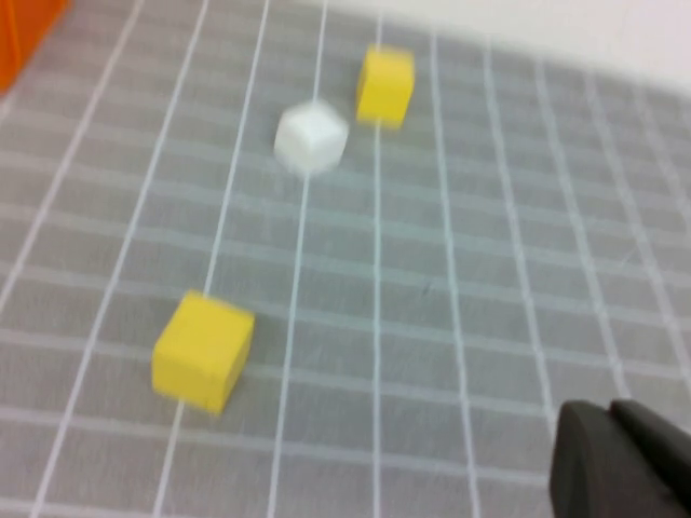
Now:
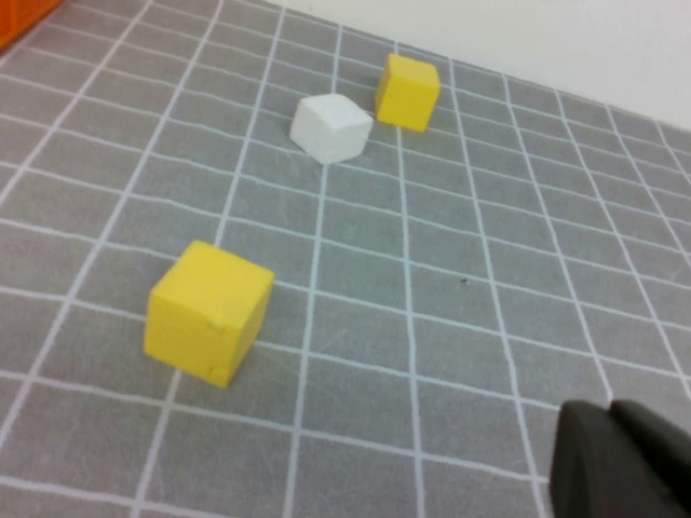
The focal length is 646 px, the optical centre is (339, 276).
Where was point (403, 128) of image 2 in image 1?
[381, 124]
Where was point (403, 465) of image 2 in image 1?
[364, 468]
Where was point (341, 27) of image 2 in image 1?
[325, 7]
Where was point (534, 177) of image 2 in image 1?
[506, 163]
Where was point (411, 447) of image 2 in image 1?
[372, 452]
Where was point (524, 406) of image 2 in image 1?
[469, 407]
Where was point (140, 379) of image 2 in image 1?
[152, 412]
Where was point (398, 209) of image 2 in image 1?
[372, 217]
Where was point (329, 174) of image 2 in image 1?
[310, 185]
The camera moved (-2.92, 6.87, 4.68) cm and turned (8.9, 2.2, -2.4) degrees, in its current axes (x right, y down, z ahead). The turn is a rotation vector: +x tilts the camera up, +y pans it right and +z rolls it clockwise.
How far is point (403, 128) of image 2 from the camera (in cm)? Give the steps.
Match in image 1: (381, 124)
Lens distortion: small
Without the rotation = (381, 124) rotated by (-8.9, -2.2, 2.4) degrees = (359, 228)
Disparity in y = 228 - 128 = 100 px
Pixels from centre = 228 - 276 = -48 px
Depth = (focal length · move down - pixels from centre · move ahead) / disparity = (646 · 6.87 - (-48) · 4.68) / 100 = (4438.02 - (-224.64)) / 100 = 4662.66 / 100 = 46.6 cm
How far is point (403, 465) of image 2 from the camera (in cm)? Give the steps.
Match in image 1: (364, 468)
Lens distortion: small
Without the rotation = (364, 468) rotated by (-8.9, -2.2, 2.4) degrees = (329, 584)
Disparity in y = 584 - 465 = 119 px
Pixels from centre = 584 - 276 = 308 px
Depth = (focal length · move down - pixels from centre · move ahead) / disparity = (646 · 6.87 - 308 · 4.68) / 119 = (4438.02 - 1441.44) / 119 = 2996.58 / 119 = 25.2 cm
